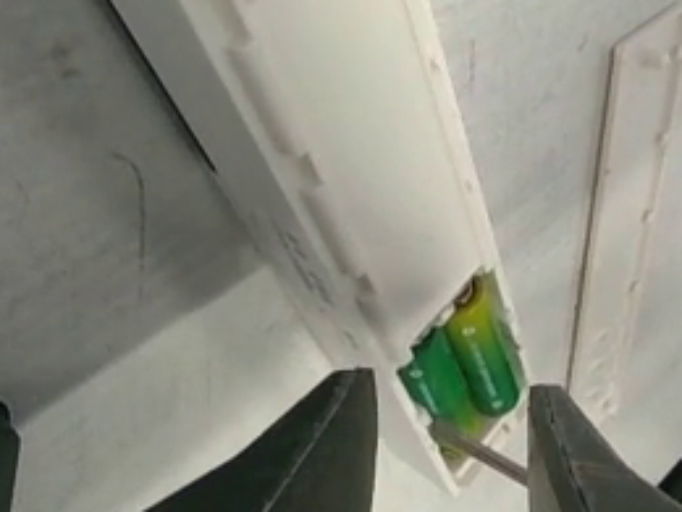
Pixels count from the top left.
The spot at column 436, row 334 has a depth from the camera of 168 millimeters.
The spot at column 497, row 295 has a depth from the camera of 175 millimeters.
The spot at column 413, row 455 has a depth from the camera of 189 millimeters.
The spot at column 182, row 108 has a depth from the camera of 132 millimeters.
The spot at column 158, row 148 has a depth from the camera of 138 millimeters.
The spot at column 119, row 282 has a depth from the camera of 145 millimeters.
